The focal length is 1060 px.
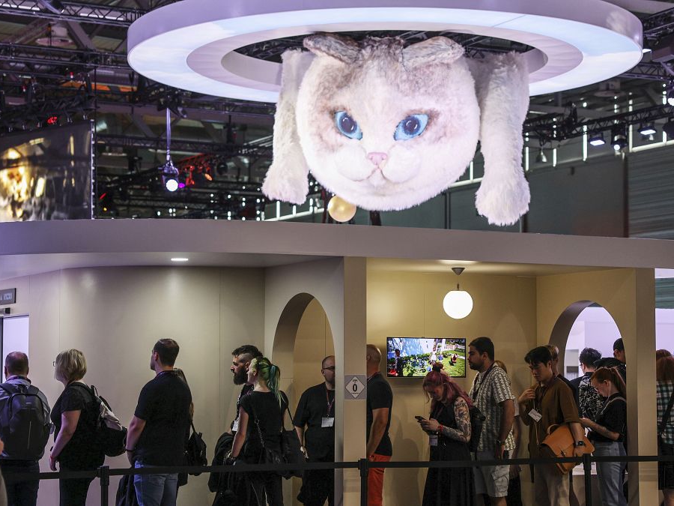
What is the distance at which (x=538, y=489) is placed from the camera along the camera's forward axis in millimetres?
9328

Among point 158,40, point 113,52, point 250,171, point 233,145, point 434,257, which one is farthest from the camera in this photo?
point 250,171

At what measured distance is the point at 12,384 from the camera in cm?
698

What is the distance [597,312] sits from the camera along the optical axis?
57.4 feet

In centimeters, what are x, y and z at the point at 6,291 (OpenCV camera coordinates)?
(-340, 39, 1093)

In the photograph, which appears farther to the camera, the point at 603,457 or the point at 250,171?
the point at 250,171

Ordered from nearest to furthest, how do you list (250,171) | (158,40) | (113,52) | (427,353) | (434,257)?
(158,40) < (434,257) < (427,353) < (113,52) < (250,171)

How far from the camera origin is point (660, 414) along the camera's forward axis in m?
8.79

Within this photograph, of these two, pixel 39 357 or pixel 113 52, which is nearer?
pixel 39 357

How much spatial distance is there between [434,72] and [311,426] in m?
3.17

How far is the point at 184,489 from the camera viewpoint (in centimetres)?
924

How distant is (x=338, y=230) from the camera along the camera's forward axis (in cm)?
798

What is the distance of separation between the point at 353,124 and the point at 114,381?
3.71 m

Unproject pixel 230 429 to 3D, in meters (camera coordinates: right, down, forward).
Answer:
(-0.93, 1.53, 9.23)

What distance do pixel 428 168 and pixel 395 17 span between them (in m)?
1.18

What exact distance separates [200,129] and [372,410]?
18.0 meters

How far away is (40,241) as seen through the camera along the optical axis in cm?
820

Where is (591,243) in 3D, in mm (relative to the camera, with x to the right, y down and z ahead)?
(2124, -81, 8759)

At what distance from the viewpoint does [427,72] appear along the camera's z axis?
22.2ft

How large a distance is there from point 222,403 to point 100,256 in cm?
185

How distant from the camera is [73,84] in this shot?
61.5ft

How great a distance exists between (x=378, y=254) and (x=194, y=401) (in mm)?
2438
